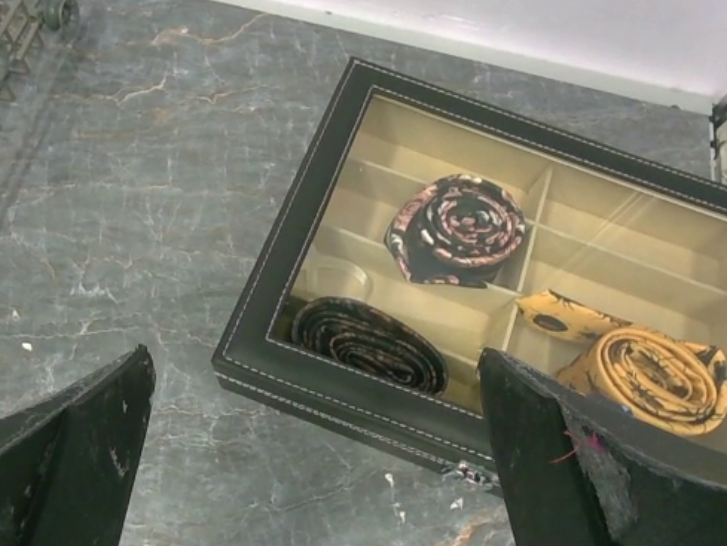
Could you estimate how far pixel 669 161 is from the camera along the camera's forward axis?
0.526 m

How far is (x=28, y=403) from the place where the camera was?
37.3cm

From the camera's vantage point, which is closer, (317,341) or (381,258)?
(317,341)

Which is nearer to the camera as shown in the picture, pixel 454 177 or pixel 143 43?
pixel 454 177

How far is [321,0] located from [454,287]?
0.326 m

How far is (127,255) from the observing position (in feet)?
1.393

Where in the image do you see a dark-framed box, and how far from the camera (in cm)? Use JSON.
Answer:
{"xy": [341, 374], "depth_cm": 33.2}

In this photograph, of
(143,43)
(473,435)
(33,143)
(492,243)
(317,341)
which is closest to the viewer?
(473,435)

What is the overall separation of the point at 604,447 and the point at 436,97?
1.206ft

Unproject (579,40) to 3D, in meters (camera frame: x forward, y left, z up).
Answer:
(0.552, -0.198, 0.214)

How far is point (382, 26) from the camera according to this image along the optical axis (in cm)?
55.1

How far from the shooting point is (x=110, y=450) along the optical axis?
0.116m

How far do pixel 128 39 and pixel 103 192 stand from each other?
0.157m

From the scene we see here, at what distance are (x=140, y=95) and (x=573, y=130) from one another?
376mm

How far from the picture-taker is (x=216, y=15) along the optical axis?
52.7 cm

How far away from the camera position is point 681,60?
1.817 feet

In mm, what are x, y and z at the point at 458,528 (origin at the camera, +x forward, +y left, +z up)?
(382, -62, -168)

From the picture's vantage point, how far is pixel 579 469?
0.313 ft
